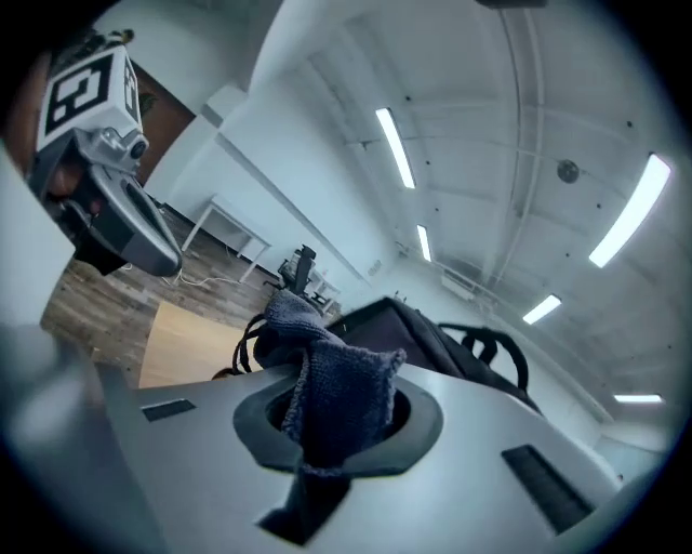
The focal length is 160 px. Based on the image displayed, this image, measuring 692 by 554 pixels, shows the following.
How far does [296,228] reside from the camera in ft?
10.521

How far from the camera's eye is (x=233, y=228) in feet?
8.566

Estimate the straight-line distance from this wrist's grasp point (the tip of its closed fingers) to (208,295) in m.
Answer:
2.009

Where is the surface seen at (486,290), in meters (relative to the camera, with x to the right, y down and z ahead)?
(3.163, 0.363, 2.943)

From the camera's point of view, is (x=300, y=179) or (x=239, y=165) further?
(x=300, y=179)

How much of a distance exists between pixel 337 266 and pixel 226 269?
2664 millimetres

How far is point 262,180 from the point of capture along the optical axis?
7.893 ft

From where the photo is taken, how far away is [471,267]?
3476 millimetres

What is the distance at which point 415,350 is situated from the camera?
0.470 ft

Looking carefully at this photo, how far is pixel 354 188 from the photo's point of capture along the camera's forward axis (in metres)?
3.352

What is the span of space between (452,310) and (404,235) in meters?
2.463

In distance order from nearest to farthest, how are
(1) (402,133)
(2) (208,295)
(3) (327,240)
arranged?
(2) (208,295), (1) (402,133), (3) (327,240)

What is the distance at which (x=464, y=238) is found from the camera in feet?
9.869

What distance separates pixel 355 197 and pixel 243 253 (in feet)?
8.718

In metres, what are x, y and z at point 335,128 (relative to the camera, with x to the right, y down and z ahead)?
(-0.141, -2.730, 2.459)

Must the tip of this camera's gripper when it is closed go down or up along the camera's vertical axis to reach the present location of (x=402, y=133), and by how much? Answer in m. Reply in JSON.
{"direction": "up", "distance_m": 2.270}

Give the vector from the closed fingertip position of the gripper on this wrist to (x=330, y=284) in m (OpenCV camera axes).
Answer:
(-0.302, 0.182, 3.763)

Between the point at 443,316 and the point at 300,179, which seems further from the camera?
the point at 443,316

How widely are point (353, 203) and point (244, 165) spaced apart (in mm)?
2308

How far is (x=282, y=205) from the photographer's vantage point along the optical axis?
2.815m

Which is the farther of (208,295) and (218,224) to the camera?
(218,224)

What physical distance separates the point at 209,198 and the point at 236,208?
1.591ft

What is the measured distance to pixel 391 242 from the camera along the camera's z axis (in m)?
4.929

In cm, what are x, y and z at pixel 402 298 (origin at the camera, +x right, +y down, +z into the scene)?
(180.2, 72.6, 476.5)

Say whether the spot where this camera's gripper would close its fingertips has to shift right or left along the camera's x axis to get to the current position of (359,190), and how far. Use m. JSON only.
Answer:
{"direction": "right", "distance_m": 0.373}

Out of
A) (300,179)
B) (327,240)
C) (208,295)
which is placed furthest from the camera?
(327,240)

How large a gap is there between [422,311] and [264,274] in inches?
162.24
